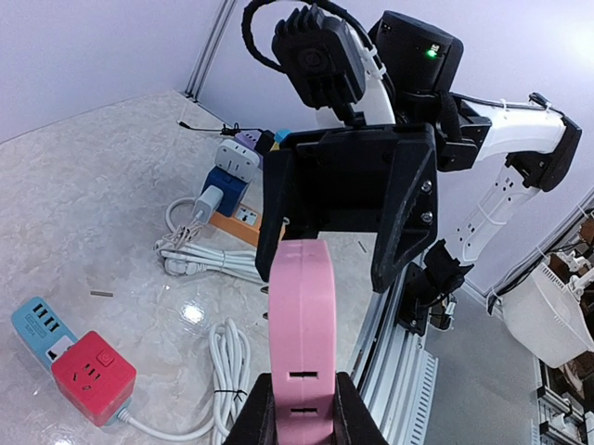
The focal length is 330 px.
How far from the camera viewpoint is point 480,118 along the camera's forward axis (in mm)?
271

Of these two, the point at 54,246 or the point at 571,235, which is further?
the point at 571,235

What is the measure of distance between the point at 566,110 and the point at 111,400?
2.968ft

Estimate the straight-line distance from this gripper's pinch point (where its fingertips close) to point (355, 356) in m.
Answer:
0.423

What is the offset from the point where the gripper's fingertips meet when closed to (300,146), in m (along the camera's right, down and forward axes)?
(0.000, -0.097, 0.100)

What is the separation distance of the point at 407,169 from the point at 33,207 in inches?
19.71

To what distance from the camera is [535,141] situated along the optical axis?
12.57 inches

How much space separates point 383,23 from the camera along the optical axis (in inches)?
8.11

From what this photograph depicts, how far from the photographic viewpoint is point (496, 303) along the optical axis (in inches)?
30.32

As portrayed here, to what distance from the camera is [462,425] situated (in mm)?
453

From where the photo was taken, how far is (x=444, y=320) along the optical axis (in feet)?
2.074

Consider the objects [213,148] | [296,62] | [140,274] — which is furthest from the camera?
[213,148]

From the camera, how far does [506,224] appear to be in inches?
27.78

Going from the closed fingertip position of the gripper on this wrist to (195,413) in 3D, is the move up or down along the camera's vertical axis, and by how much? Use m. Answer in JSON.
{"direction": "down", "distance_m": 0.165}

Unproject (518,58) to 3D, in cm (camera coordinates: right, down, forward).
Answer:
(47.3, -35.3, 53.2)

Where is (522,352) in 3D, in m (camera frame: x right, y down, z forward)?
(0.613, 0.353, 0.699)

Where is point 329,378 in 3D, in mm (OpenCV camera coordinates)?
(8, 40, 77)

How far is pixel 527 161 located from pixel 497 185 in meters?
0.076

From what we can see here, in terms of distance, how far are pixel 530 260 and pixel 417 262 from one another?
1.026ft

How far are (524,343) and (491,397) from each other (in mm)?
278

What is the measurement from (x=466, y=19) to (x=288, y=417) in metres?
0.769

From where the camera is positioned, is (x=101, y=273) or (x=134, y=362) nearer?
(x=134, y=362)

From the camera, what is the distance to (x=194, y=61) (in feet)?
2.642

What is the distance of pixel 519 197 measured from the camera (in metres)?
0.438

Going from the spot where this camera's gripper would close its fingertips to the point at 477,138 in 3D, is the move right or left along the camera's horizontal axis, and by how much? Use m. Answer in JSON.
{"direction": "right", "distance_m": 0.168}

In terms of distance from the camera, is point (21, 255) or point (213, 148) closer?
point (21, 255)

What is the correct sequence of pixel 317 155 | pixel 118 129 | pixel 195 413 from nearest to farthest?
pixel 317 155, pixel 195 413, pixel 118 129
